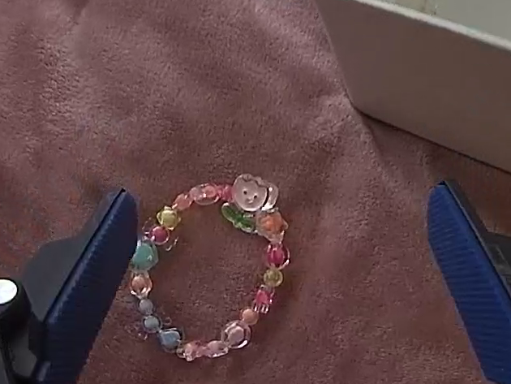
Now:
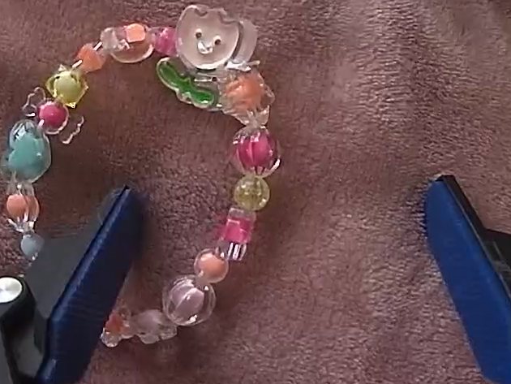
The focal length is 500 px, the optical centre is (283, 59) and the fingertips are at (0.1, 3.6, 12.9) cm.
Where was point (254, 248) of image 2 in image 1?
[274, 308]
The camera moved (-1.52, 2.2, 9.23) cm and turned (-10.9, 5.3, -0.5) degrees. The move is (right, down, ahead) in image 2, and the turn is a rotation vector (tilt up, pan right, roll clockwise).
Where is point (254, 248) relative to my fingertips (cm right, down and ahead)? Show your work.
In image 1: (274, 308)
Lens distortion: too large to triangulate
Depth: about 10.2 cm
Right of the camera: about -0.6 cm
Down from the camera: about 4.1 cm
Offset = (right, down, depth) - fingertips = (-0.6, 4.1, 10.2) - (0.1, 3.6, 12.9) = (-0.7, 0.5, -2.7) cm
Between the fingers? maybe
